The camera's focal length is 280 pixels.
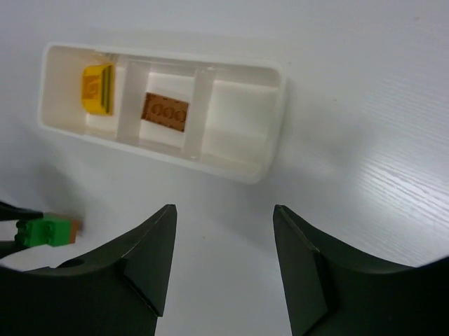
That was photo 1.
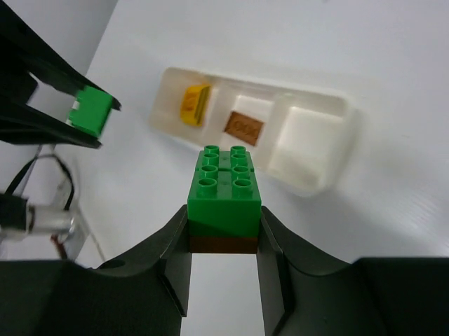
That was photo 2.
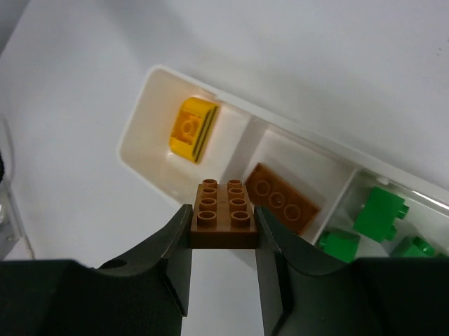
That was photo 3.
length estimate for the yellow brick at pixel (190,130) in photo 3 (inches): 2.4
